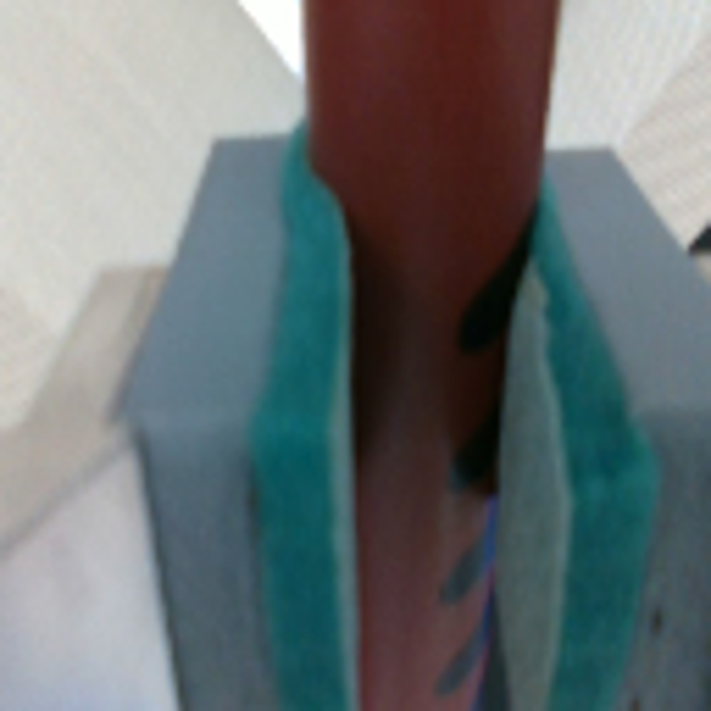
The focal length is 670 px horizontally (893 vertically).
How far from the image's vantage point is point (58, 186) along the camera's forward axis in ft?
0.772

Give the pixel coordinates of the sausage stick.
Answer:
(430,224)
